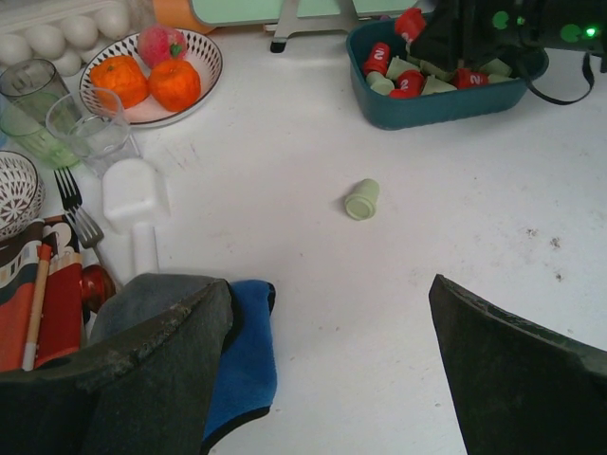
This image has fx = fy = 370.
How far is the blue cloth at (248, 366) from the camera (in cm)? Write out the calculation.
Actual span ≈ 13.7 cm
Edge pixels: (237, 427), (264, 282)
Span in the image = √((264 − 237)² + (427 − 282)²) = 147 px
Distance from the camera = focal length × actual span / span in the image = 370 × 13.7 / 147 = 34.5 cm
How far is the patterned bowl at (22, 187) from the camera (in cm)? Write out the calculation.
Actual span ≈ 8.7 cm
Edge pixels: (22, 156), (22, 230)
Span in the image = 230 − 156 = 74 px
Distance from the camera = focal length × actual span / span in the image = 370 × 8.7 / 74 = 43.5 cm
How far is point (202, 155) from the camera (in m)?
0.499
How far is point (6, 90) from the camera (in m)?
0.466
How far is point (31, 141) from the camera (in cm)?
44.1
